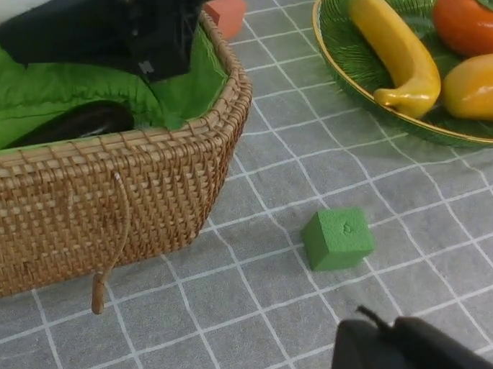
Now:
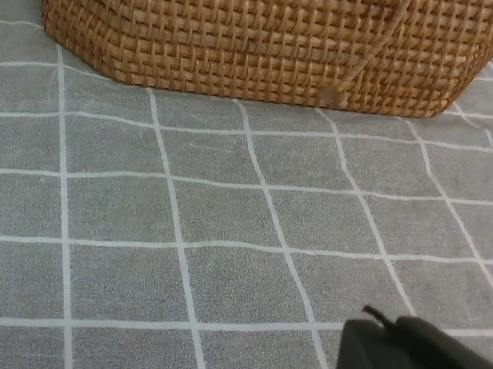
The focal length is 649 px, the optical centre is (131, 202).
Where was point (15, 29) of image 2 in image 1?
out of view
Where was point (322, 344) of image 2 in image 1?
out of view
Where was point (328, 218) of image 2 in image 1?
out of view
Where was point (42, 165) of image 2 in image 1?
out of view
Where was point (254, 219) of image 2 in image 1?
out of view
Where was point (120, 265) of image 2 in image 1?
out of view
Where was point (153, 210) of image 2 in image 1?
out of view
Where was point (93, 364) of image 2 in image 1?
out of view
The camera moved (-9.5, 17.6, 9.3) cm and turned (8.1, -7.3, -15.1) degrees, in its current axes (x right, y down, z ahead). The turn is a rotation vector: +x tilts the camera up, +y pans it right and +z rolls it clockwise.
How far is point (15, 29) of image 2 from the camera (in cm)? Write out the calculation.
Same point in image 1: out of view, so can't triangulate
Estimated depth ≈ 37.4 cm
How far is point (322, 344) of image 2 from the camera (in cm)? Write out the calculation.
Same point in image 1: out of view, so can't triangulate
Estimated depth ≈ 26.2 cm
